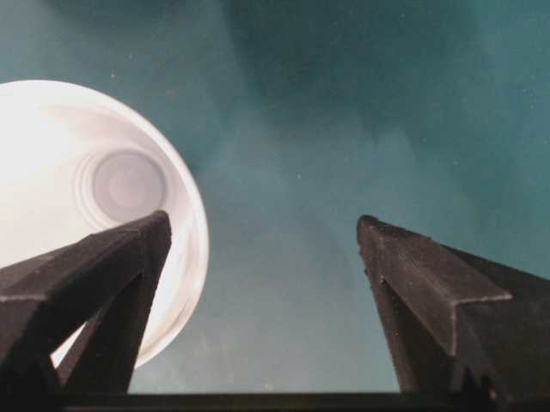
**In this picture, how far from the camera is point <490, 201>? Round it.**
22 cm.

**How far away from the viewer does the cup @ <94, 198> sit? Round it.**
21 cm.

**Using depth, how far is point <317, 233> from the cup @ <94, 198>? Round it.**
9 cm.

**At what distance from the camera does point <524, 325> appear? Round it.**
8 cm.

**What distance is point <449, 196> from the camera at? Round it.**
21 cm.

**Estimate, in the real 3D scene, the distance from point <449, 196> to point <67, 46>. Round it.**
15 cm.

